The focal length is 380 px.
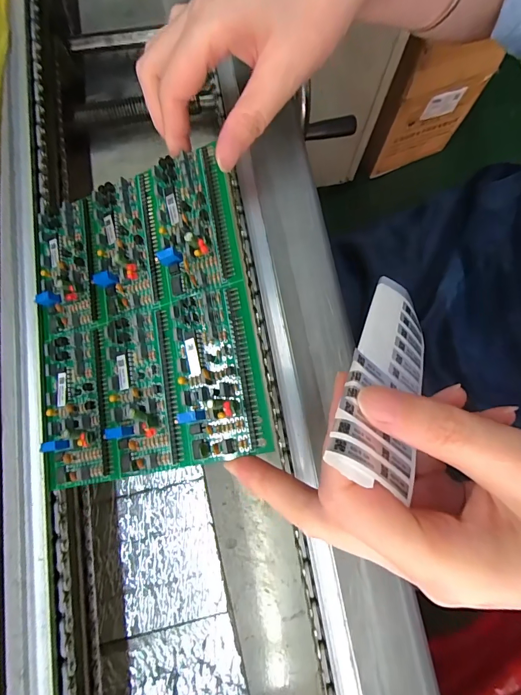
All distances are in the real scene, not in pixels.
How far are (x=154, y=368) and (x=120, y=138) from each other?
29.7 cm

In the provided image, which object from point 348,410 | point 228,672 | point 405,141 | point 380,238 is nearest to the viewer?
point 348,410

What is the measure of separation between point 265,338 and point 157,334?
0.209 feet

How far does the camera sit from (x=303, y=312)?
0.222 meters

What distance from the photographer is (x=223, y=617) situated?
277 millimetres

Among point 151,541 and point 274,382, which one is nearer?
point 274,382

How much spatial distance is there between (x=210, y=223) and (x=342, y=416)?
12.8 centimetres

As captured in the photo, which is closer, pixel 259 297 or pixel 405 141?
pixel 259 297

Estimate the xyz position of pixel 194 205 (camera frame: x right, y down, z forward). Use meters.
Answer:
(-0.035, -0.076, 0.208)

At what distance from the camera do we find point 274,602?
28.8 cm

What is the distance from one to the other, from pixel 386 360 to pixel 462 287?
0.854 feet

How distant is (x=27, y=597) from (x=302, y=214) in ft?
0.822

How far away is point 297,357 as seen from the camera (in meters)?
0.216

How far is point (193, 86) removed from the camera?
19.2cm

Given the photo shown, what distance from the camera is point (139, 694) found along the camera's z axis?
263mm

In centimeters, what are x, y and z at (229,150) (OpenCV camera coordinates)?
(-1.6, -10.2, 19.9)

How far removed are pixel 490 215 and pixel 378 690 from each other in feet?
1.181

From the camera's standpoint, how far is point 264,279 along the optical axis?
9.27 inches

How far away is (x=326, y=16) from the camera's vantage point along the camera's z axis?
0.178 m

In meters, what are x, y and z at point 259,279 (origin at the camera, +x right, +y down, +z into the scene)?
(-0.001, -0.042, 0.239)

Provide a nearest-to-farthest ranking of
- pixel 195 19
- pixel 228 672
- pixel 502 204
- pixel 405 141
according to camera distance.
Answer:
pixel 195 19, pixel 228 672, pixel 502 204, pixel 405 141

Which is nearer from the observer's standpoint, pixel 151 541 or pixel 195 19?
pixel 195 19

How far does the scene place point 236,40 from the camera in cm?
17.8
